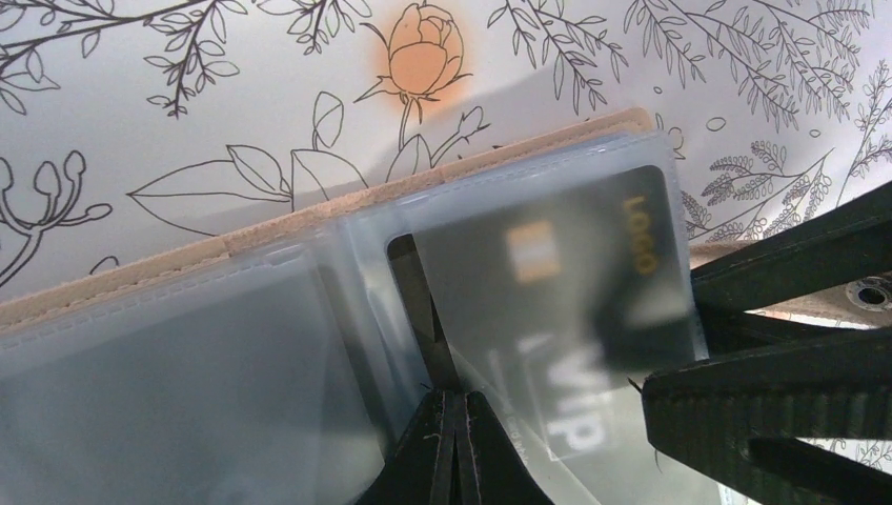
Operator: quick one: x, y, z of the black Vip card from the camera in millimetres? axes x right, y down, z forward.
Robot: 22, 4, 94
